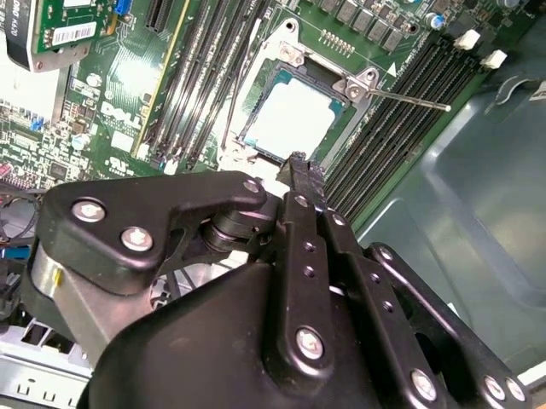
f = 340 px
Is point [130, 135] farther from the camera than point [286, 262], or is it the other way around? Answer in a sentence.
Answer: Point [130, 135] is the farther one.
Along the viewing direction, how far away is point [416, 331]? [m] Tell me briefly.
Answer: Approximately 0.102 m.
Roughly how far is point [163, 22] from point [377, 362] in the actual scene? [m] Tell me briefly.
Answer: About 0.192 m apart.
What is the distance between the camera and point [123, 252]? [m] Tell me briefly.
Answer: About 0.065 m.
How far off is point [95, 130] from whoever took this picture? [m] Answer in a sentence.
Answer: I'd estimate 0.226 m.
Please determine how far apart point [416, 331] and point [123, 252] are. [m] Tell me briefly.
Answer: Roughly 0.086 m in a straight line.
